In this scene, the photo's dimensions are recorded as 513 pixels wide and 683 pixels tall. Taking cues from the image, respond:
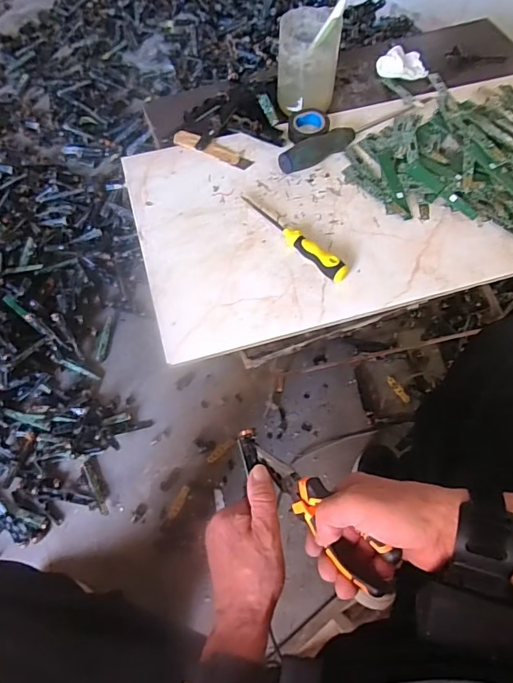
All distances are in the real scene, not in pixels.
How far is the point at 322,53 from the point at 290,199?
0.543 ft

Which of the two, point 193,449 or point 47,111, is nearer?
point 193,449

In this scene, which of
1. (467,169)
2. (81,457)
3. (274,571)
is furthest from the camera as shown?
(81,457)

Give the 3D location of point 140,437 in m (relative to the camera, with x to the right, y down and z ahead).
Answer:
(-0.216, 0.179, 0.845)

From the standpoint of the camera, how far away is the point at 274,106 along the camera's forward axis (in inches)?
23.42

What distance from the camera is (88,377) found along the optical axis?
2.916ft

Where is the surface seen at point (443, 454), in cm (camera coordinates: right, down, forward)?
(19.4, 11.7, 47.1)

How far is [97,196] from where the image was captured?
41.43 inches

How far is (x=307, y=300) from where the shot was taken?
0.471 meters

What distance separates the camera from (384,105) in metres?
0.590

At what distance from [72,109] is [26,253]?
47.2 cm

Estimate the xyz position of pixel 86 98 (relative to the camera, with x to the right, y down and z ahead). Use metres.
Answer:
(-0.440, -0.628, 1.176)

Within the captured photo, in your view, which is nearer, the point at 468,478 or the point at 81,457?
the point at 468,478

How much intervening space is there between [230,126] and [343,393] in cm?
52.5

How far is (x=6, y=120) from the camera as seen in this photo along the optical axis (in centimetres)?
114.1

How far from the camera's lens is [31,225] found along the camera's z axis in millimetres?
1017

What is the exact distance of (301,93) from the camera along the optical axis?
1.837 ft

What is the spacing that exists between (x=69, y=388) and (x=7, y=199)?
19.00 inches

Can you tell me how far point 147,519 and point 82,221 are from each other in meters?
0.657

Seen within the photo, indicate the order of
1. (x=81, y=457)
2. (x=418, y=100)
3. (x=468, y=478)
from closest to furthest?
(x=468, y=478) < (x=418, y=100) < (x=81, y=457)

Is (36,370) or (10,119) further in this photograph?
(10,119)

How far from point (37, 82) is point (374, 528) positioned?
1375 mm

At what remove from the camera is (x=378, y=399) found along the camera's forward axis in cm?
87.2
